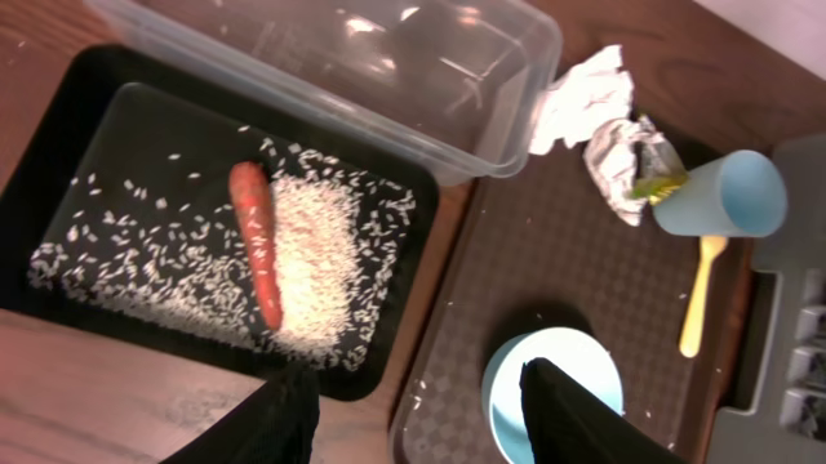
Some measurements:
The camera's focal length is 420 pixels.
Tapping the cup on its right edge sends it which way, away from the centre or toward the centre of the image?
toward the centre

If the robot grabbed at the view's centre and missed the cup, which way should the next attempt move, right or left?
right

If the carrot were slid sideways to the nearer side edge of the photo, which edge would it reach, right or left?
left

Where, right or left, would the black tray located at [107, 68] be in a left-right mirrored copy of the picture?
right

